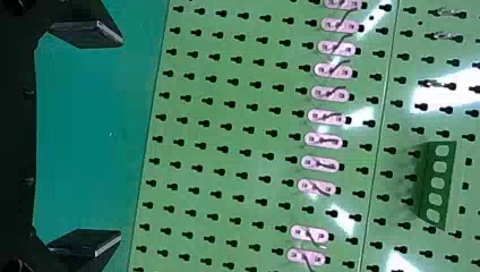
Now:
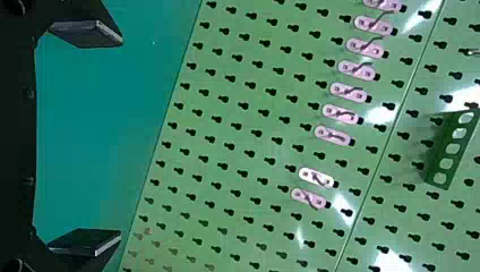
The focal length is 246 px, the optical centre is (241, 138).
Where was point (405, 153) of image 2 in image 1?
[393, 191]
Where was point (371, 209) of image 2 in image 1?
[372, 255]
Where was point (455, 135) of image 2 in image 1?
[436, 168]
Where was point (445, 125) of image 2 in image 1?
[424, 156]
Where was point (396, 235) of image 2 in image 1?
out of view
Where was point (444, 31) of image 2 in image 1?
[400, 66]
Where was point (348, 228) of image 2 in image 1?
out of view
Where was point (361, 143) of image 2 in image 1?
[347, 189]
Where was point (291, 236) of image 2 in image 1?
out of view
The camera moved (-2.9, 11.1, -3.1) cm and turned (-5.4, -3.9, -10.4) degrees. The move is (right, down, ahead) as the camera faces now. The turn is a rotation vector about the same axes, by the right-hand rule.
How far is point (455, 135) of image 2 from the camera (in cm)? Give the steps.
Same point in image 1: (436, 168)
Lens distortion: small
With the camera's turn undone = (436, 168) rotated by (5.4, 3.9, 10.4) degrees = (455, 184)
Disparity in y = 184 − 135 = 49 px
Pixels from centre = 184 − 138 = 46 px
Depth = (focal length × move down − pixels from centre × move ahead) ÷ disparity = (246 × 11.1 − 46 × (-3.1)) ÷ 49 = (2730.6 − (-142.6)) ÷ 49 = 2873.2 ÷ 49 = 58.6 cm
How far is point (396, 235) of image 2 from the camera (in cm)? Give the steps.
Same point in image 1: out of view, so can't triangulate
Depth ≈ 64.9 cm
